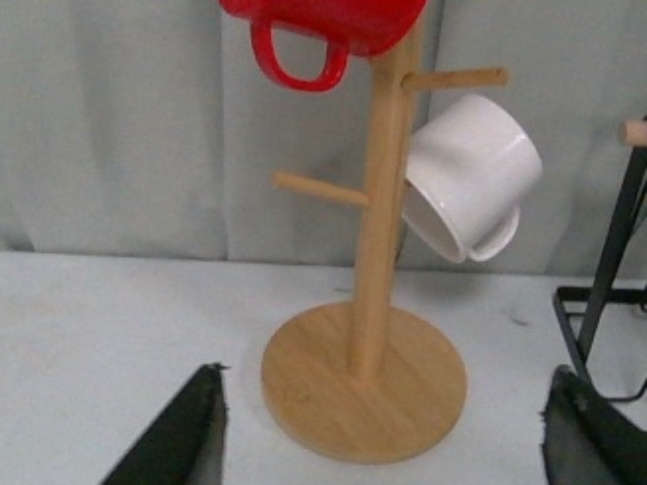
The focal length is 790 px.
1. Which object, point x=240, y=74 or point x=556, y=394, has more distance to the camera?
Point x=240, y=74 is deeper.
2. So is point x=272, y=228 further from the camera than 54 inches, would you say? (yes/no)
no
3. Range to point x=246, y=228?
Its depth is about 21.5 inches.
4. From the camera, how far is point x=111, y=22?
About 17.3 inches from the camera.
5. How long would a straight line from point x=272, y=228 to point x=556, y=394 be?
17.9 inches or so.
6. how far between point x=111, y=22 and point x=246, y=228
Best guess: 6.7 inches.
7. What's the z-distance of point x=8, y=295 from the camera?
Looks like 21.6 inches.
